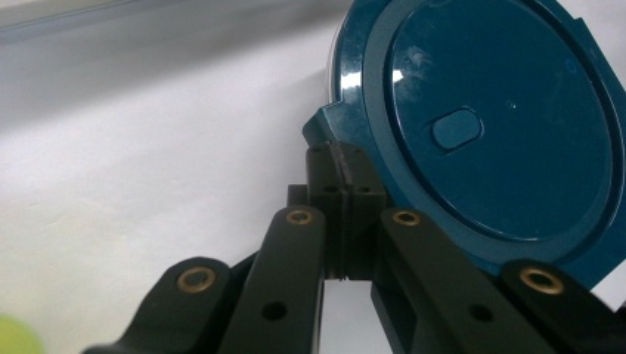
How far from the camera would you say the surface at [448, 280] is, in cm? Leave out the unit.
5.7

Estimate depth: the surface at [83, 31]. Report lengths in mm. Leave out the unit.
152

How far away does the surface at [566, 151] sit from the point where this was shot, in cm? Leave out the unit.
14.8

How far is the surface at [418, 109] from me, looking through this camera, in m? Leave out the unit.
0.126

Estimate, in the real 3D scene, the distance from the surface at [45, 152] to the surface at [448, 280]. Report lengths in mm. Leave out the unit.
162

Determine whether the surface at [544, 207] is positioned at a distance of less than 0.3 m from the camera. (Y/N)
Y

